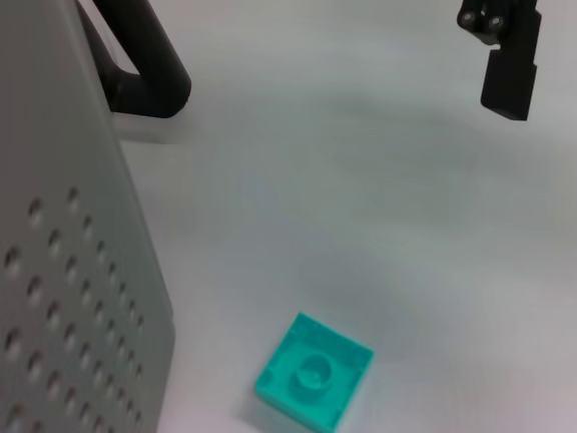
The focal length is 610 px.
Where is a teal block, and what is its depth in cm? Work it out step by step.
Position in the image: (315, 372)
Opposite edges: (274, 353), (352, 396)
Size in the image = √((352 − 274)² + (396 − 353)²) = 89 px
Actual size ≈ 3.1 cm
Depth = focal length × actual size / size in the image = 610 × 3.1 / 89 = 21.2 cm
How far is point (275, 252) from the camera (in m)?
0.252
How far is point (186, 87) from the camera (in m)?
0.263
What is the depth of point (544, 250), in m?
0.254
